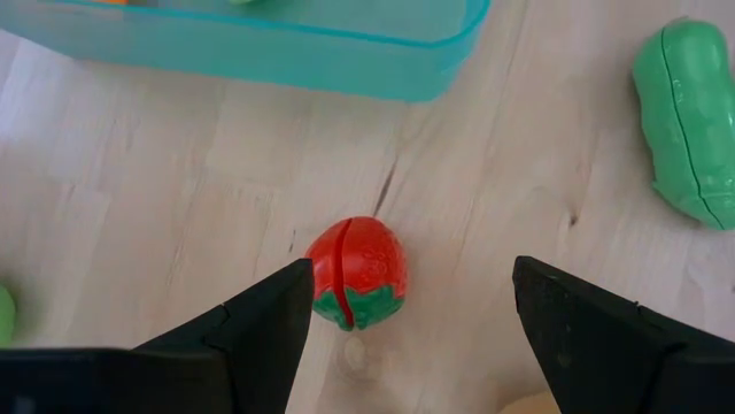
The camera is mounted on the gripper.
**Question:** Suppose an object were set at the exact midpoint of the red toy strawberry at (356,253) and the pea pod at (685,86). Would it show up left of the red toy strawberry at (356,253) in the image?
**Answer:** no

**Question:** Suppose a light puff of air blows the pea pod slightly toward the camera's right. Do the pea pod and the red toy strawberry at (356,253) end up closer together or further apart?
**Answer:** further apart

